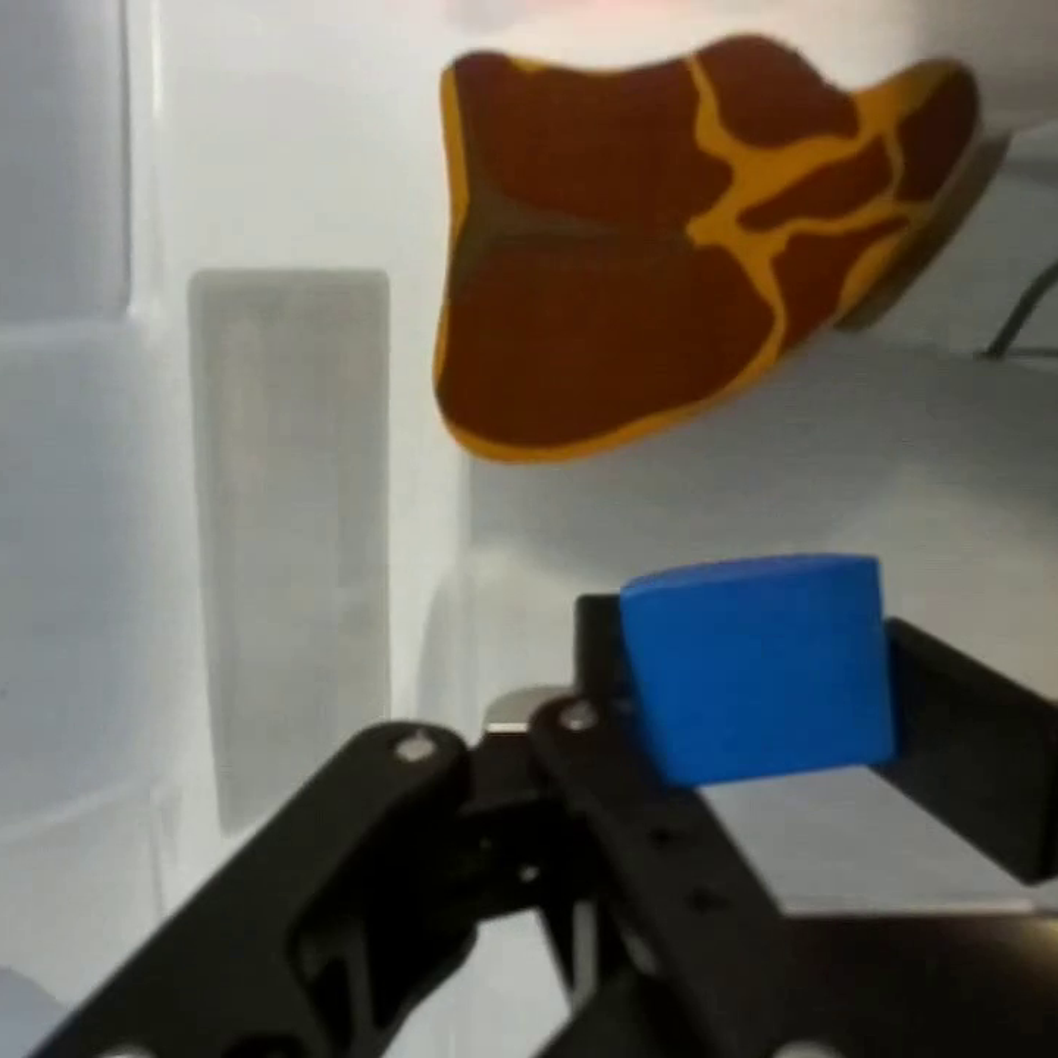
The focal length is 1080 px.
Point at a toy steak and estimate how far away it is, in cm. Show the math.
Position in the image: (637, 266)
Edges: (449, 260), (918, 231)
Size in pixels = √((918 − 449)² + (260 − 231)²) = 470 px
Physical size ≈ 7.3 cm
Depth = focal length × physical size ÷ size in pixels = 1080 × 7.3 ÷ 470 = 16.8 cm
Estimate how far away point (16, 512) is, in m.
0.274
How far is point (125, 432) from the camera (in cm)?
25.0
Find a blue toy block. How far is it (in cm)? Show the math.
Position in the image: (764, 684)
Edges: (631, 683), (887, 652)
Size in pixels = √((887 − 631)² + (683 − 652)²) = 258 px
Physical size ≈ 3.4 cm
Depth = focal length × physical size ÷ size in pixels = 1080 × 3.4 ÷ 258 = 14.2 cm
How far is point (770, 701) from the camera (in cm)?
13.9
